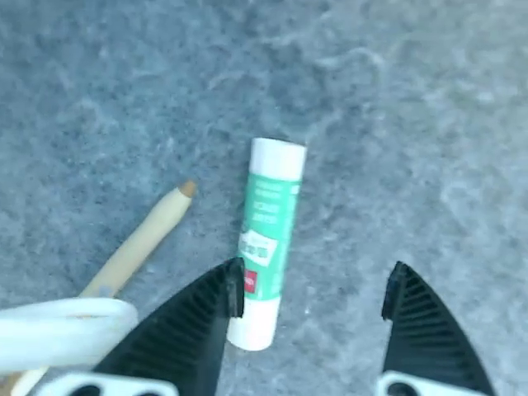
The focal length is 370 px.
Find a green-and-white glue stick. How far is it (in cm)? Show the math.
Location: (268, 231)
Edge pixels: (245, 349), (280, 140)
Span in the image = √((280 - 245)² + (349 - 140)²) = 212 px
Physical span ≈ 8.3 cm
Distance = focal length × physical span / span in the image = 370 × 8.3 / 212 = 14.5 cm
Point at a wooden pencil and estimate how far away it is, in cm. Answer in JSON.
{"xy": [141, 239], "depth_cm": 14.6}
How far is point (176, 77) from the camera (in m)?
0.14
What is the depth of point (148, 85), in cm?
14.1
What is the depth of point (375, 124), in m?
0.14
